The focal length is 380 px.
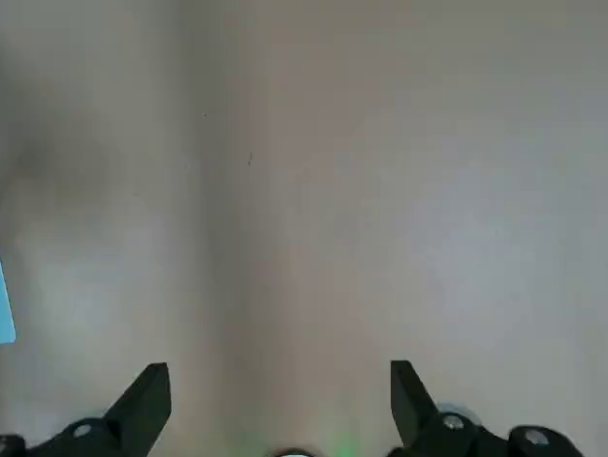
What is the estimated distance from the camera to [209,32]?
22.70 inches

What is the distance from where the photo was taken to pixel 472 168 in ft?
2.03

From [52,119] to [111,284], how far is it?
283 millimetres

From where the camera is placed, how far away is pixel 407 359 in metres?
0.67

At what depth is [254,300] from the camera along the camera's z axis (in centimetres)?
65.5

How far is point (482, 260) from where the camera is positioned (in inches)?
25.39

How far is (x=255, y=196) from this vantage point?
62.3 centimetres

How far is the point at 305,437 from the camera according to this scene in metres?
0.69

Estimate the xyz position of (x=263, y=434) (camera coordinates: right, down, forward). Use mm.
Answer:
(-76, 383, 693)

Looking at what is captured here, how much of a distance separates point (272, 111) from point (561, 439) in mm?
574

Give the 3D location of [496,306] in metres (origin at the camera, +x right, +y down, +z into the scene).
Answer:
(0.340, 0.137, 0.658)

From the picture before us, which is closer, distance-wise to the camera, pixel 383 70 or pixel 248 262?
pixel 383 70

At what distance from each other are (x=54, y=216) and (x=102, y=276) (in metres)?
0.12

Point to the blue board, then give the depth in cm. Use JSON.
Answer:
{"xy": [0, 299], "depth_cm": 62.1}

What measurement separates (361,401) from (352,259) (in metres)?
0.27

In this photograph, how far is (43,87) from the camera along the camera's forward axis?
23.09 inches

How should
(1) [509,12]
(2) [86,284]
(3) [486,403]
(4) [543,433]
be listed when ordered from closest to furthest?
(4) [543,433] < (1) [509,12] < (2) [86,284] < (3) [486,403]

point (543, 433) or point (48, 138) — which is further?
point (48, 138)
